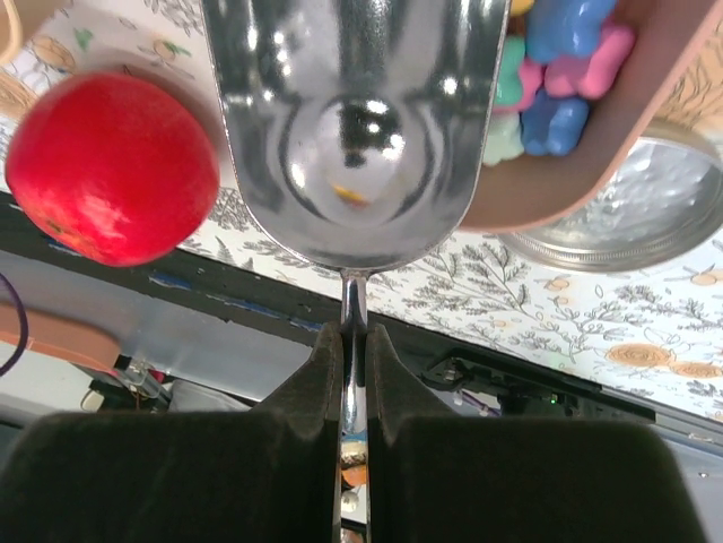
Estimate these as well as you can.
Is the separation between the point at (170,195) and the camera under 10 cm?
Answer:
no
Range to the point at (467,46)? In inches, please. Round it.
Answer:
4 in
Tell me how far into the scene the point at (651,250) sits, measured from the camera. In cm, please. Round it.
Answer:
20 cm
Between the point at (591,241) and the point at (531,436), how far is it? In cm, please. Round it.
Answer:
20 cm
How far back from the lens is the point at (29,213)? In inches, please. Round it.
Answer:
7 in
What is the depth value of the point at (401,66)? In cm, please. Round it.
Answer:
10 cm
